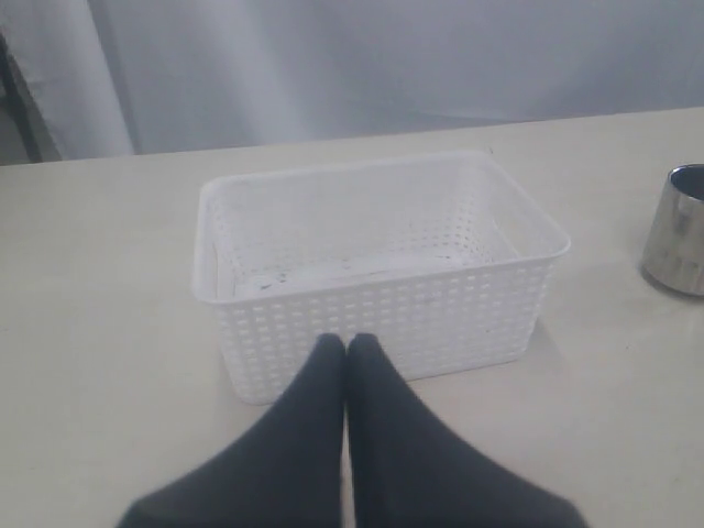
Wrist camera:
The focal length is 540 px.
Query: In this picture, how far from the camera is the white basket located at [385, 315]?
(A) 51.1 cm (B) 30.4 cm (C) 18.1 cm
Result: B
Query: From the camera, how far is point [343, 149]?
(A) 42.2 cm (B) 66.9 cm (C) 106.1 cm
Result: B
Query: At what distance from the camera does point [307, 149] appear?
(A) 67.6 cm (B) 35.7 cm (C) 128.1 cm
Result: A
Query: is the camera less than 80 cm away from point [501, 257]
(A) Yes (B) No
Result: A
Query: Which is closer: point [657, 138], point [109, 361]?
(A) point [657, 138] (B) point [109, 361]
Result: B
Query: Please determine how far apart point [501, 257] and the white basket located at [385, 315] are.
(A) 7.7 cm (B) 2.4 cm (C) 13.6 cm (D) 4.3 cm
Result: C
